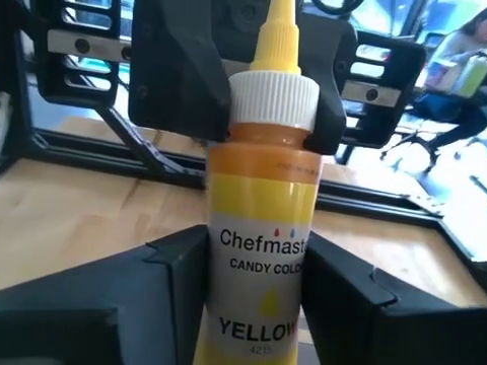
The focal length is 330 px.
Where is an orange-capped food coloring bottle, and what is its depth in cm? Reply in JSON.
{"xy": [263, 170], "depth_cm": 8.3}
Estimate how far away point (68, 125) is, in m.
0.62
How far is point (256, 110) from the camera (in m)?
0.09
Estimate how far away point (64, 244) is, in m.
0.40
